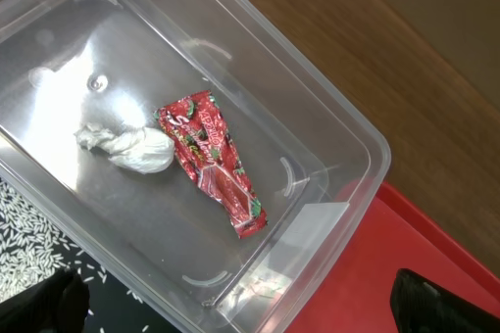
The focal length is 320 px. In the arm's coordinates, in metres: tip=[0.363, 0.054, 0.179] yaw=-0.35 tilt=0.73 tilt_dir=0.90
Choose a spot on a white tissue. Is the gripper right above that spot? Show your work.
White tissue: pixel (139, 149)
Spot straight below the gripper: (178, 261)
Error right in the picture ≈ -0.037 m
Error up in the picture ≈ 0.084 m
Picture right, in the arm's axes = (cos(yaw), sin(yaw)) = (cos(-0.35), sin(-0.35)) = (0.939, -0.343)
Picture up, in the arm's axes = (-sin(yaw), cos(yaw)) = (0.343, 0.939)
Move = error right × picture right + error up × picture up = -0.037 × (0.939, -0.343) + 0.084 × (0.343, 0.939) = (-0.006, 0.092) m
New position = tip + move = (0.363, 0.054) + (-0.006, 0.092) = (0.357, 0.146) m
Distance to move = √((-0.006)² + 0.092²) = 0.092 m
Lined up (within 0.02 m)? 0.092 ≥ 0.02, so no
